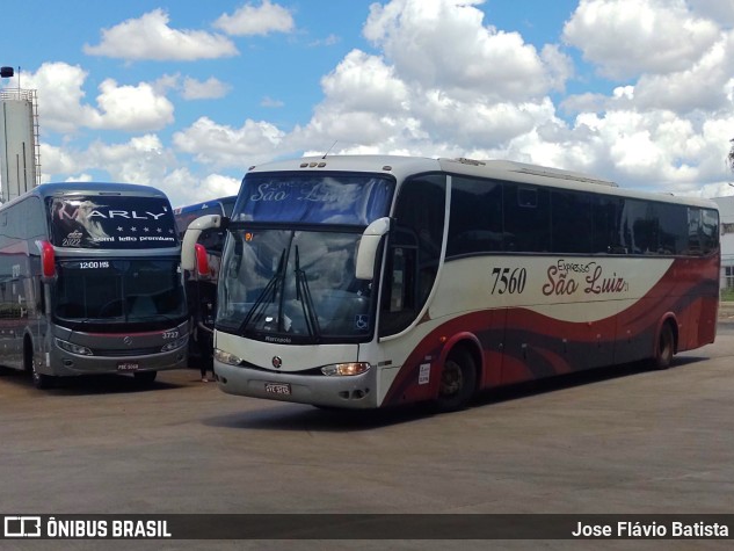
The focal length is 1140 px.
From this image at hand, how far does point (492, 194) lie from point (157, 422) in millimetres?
5751

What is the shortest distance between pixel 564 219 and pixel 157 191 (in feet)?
26.0

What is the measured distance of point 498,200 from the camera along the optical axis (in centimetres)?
1664

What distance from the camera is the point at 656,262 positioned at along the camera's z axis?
71.2 feet

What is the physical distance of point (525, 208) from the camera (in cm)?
1734

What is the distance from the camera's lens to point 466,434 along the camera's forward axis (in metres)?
13.6

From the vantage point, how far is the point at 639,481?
33.7 ft

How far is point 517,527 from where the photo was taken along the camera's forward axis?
841 cm

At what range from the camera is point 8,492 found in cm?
1016

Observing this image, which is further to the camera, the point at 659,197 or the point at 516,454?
the point at 659,197

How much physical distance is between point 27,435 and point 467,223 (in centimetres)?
653

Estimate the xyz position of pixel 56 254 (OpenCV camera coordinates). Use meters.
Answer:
(-5.47, -0.37, 20.03)

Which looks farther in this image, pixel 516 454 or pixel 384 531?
pixel 516 454

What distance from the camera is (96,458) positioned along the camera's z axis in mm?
12077

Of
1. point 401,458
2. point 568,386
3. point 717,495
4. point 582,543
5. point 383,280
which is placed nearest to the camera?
point 582,543

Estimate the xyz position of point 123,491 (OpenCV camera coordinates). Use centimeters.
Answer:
(-215, 190, 1002)

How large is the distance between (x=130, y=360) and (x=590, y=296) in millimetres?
8206

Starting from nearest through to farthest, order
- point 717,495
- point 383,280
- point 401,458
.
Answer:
point 717,495 < point 401,458 < point 383,280

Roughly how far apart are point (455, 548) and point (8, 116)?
2137 inches

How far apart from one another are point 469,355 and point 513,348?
1.31 meters

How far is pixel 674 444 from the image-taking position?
12572 millimetres

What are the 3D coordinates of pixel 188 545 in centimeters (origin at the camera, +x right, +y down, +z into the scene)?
(-123, 187, 786)

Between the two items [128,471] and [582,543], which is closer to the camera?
[582,543]
